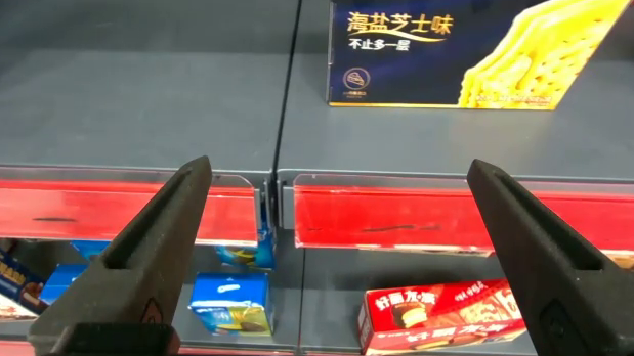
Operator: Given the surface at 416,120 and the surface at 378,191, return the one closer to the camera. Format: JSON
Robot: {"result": "surface at 378,191"}
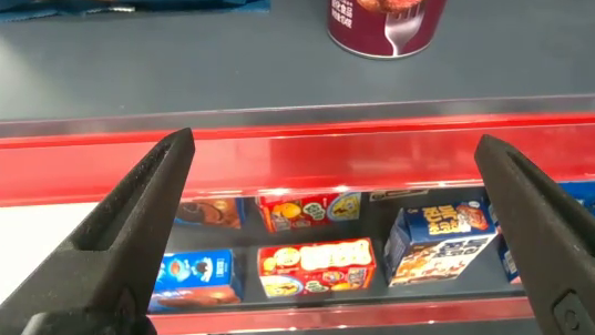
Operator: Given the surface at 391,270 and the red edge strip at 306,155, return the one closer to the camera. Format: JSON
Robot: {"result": "red edge strip at 306,155"}
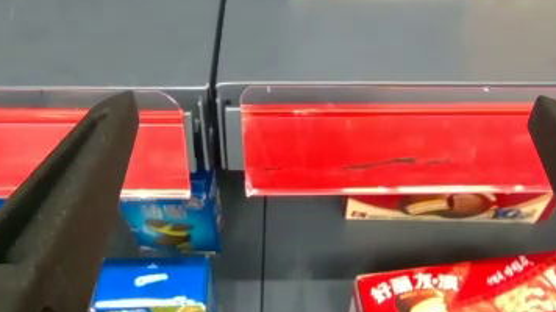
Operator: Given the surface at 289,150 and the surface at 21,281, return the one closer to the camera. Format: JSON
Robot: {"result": "surface at 21,281"}
